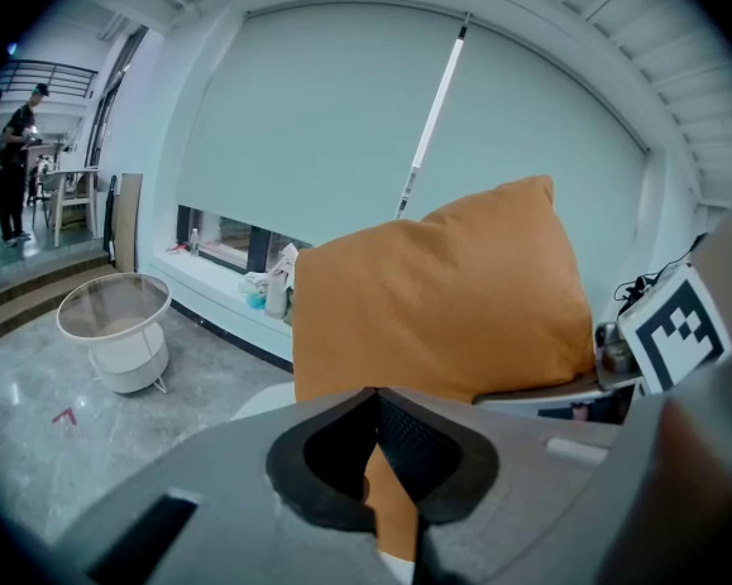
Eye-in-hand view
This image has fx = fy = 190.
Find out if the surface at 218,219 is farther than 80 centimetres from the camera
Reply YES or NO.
YES
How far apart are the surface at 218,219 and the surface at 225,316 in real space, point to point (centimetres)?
98.2
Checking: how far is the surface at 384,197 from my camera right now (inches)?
36.2
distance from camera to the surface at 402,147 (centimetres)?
82.7
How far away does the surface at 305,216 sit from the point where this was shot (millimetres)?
1008
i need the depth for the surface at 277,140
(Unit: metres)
0.896
